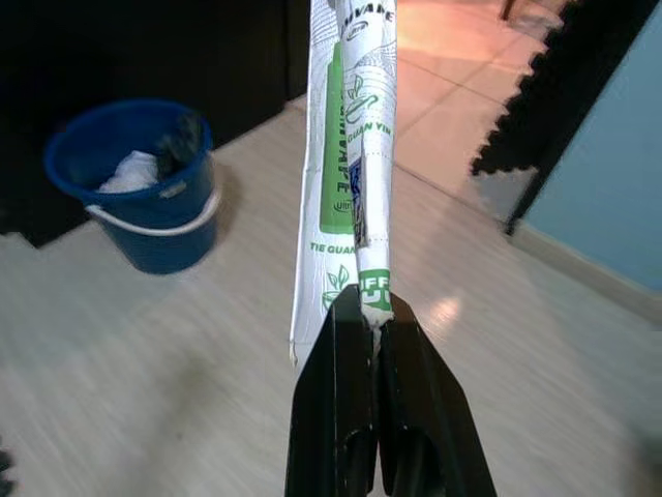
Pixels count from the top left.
**Next, the distance between point x=340, y=127 and point x=626, y=371. Answer in cm.**
Close to 97.4 cm.

**What distance separates point x=385, y=256 from the camera in cm?**
Around 8.9 cm.

**Work out how far point x=471, y=325 is from the camera's viewpoint. Answer in cm.**
Somewhere near 89.2 cm.

**What distance separates point x=626, y=371 from the camera in cm?**
Close to 85.2 cm.

**Is point x=513, y=227 farther from the camera than point x=279, y=123, or is it the other way around?**
point x=279, y=123

**Report the point-to-point distance between point x=513, y=227 and point x=385, y=256. Answer in cm.**
It comes to 101.5 cm.

